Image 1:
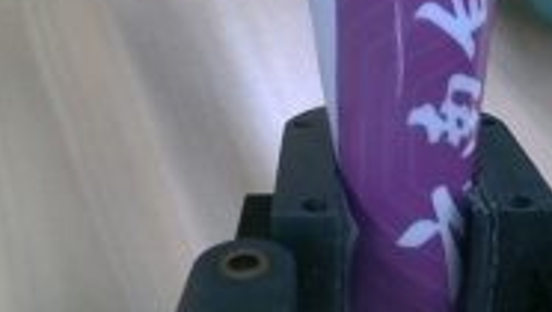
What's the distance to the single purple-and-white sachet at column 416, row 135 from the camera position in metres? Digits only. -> 0.078
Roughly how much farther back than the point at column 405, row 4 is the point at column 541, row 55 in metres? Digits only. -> 0.143
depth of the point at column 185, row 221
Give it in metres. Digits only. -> 0.205
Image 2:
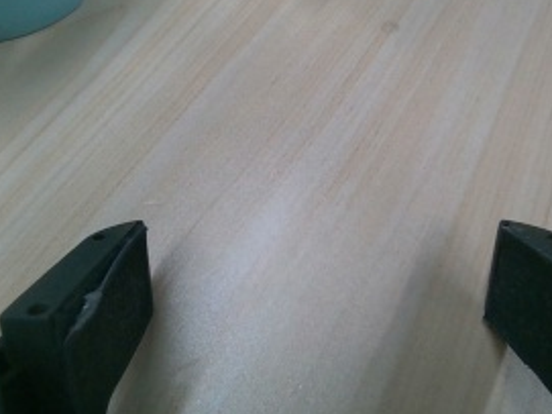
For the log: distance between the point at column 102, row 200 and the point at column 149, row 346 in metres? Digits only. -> 0.042
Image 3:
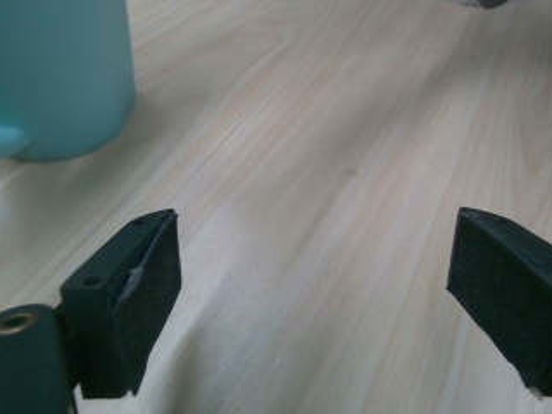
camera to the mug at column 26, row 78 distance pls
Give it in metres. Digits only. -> 0.124
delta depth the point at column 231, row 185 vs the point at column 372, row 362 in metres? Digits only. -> 0.036
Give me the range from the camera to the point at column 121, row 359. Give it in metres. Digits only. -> 0.064
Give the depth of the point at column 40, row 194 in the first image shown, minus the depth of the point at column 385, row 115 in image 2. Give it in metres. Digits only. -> 0.083
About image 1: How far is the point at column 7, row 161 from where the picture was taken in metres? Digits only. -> 0.223
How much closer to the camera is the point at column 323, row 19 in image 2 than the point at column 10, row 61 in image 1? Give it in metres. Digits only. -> 0.087
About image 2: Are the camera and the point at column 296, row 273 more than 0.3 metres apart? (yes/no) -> No.
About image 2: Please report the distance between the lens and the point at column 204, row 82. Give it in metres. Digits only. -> 0.139
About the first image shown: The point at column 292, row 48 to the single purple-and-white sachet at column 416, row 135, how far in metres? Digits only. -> 0.156
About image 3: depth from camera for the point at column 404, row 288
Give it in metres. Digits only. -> 0.146
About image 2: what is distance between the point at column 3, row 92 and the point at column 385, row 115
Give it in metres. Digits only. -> 0.117
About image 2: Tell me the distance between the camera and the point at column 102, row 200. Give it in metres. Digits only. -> 0.117
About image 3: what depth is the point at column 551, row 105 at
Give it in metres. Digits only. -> 0.229
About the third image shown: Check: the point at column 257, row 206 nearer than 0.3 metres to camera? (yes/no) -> Yes.
